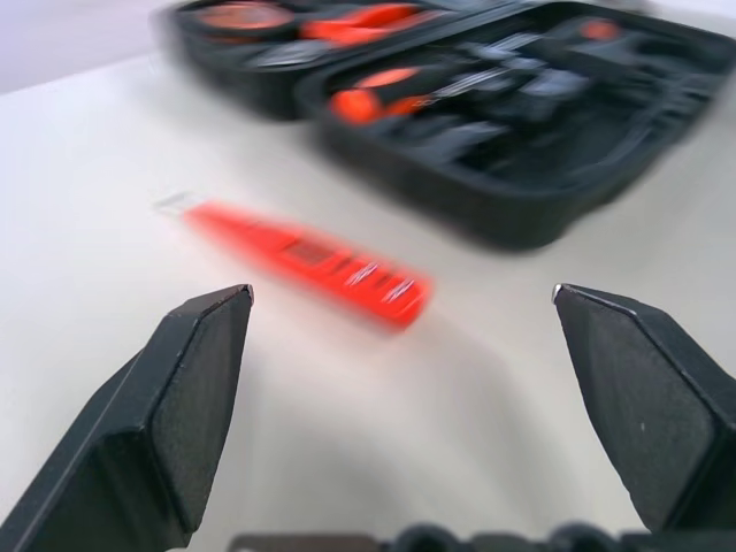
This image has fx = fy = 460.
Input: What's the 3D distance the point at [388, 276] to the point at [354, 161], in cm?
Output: I get 8.1 cm.
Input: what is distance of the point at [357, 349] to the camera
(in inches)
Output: 5.5 in from the camera.
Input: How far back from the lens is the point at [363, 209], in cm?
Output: 19.2 cm.
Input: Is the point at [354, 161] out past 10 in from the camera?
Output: no
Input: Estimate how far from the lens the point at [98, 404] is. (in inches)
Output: I'd estimate 2.4 in.
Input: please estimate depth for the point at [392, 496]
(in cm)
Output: It's about 10.7 cm away.
